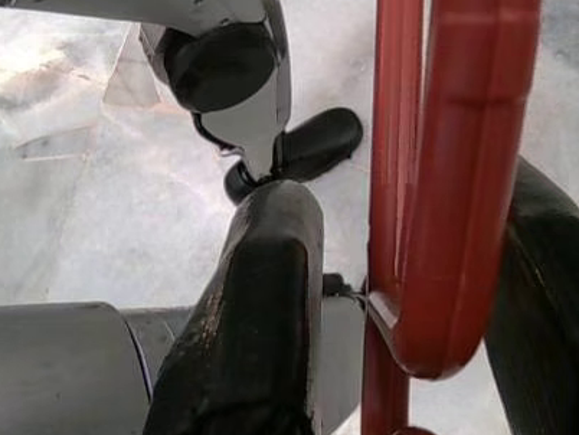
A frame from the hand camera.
> The surface at (61, 411) is how far from the surface at (28, 77)?
[1] 474 mm
[2] 886 mm
2
> nearer the camera? the surface at (28, 77) or the surface at (370, 392)
[1] the surface at (28, 77)
[2] the surface at (370, 392)
2
> What depth would a depth sensor at the camera report for the surface at (61, 411)?
[1] 79 mm
[2] 146 mm
2
> By what amount is the surface at (26, 393) deeper than the surface at (565, 211)?
[1] 75 mm
[2] 39 mm
1
> Depth of the surface at (300, 150) from the viewer?
[1] 692 mm
[2] 163 mm
[3] 1425 mm
[4] 336 mm
1
> Taking depth into account, what's the distance between the surface at (26, 393) and the surface at (370, 392)?
[1] 46 mm
[2] 91 mm
2
> For the log: distance between the surface at (524, 245) and the surface at (565, 211)?
9 mm
> depth of the surface at (524, 245)
[1] 65 mm
[2] 398 mm
[3] 218 mm
[4] 119 mm
1
